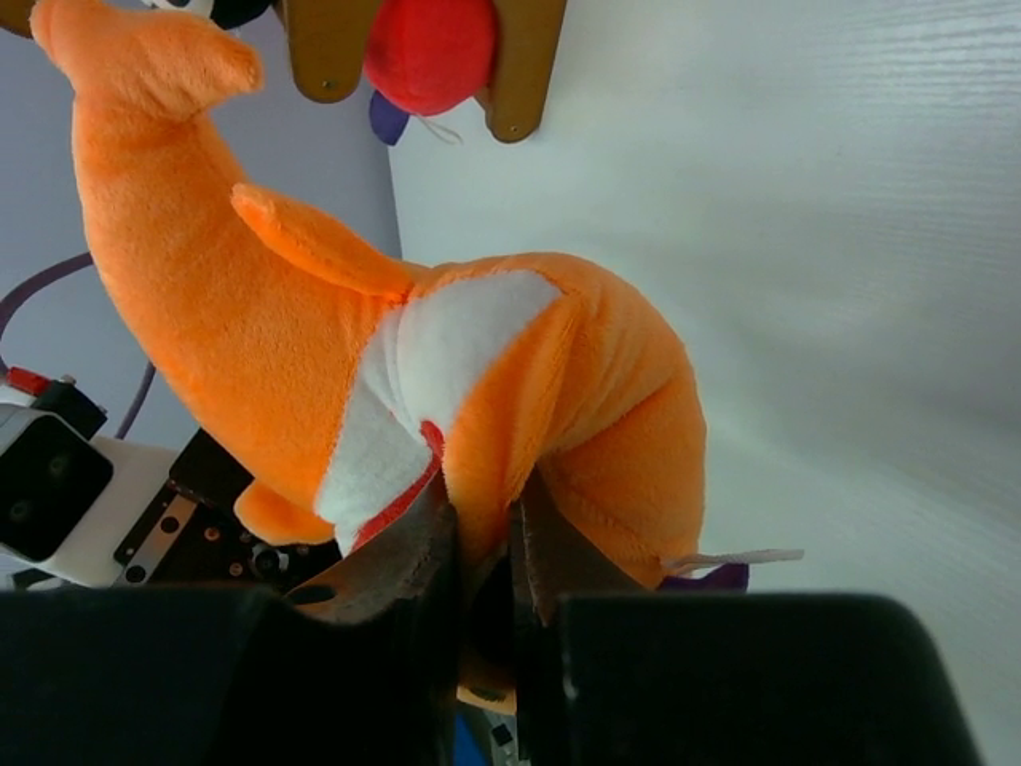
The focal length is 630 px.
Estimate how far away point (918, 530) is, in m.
0.268
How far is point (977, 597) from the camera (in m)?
0.253
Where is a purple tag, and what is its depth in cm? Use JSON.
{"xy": [388, 120], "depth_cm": 44.0}
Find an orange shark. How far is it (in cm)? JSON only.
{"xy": [353, 371], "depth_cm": 15.1}
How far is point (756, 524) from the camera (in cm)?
35.9
